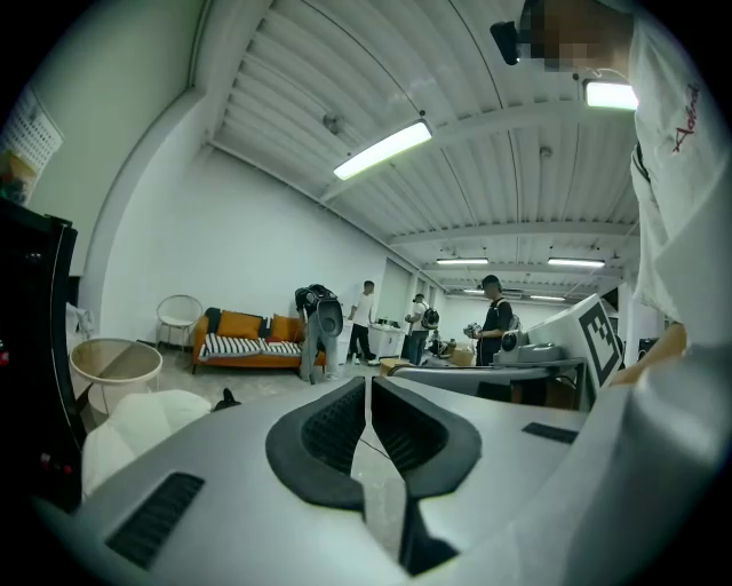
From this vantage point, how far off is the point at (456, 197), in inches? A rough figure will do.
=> Around 88 in.
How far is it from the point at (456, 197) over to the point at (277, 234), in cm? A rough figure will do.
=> Around 279 cm.
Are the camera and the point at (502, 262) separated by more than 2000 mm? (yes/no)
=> Yes.
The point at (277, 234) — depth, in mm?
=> Around 2436 mm.
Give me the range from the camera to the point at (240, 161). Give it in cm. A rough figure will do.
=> Around 188 cm.
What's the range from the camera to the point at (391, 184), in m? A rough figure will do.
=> Around 2.34 m.
